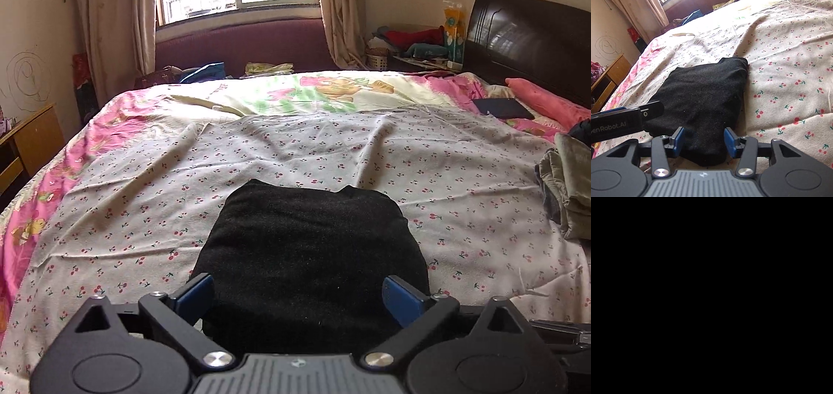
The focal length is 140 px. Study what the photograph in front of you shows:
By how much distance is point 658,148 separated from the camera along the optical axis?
7.8 centimetres

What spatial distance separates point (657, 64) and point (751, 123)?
0.594m

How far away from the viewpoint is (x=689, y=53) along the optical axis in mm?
581

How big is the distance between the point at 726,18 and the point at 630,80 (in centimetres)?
70.6

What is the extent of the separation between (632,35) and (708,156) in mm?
2705

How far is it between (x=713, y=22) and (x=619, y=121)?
80.3 centimetres

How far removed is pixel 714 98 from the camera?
229mm

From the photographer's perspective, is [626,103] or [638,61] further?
[638,61]

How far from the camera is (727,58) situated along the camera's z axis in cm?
33.8

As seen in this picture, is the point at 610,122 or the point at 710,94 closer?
the point at 610,122

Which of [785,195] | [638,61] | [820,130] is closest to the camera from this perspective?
[785,195]

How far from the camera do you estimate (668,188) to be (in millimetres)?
45

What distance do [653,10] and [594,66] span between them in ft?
4.073

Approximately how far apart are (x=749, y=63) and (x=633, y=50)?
250.9cm

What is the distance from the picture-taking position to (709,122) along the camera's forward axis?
0.207 m

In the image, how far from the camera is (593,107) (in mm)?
955

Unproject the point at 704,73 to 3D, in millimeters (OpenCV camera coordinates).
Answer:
(-15, -54, 299)

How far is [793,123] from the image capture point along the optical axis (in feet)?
0.584

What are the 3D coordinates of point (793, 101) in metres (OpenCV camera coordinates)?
(0.129, 0.004, 0.202)

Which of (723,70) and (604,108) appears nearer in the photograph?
(723,70)

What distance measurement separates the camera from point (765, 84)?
0.832 feet

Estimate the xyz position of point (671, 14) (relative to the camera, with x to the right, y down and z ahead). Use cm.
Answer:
(-62.7, -134.6, 194.8)

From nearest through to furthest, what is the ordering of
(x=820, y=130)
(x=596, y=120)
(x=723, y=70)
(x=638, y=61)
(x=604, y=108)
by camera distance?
(x=596, y=120) → (x=820, y=130) → (x=723, y=70) → (x=604, y=108) → (x=638, y=61)
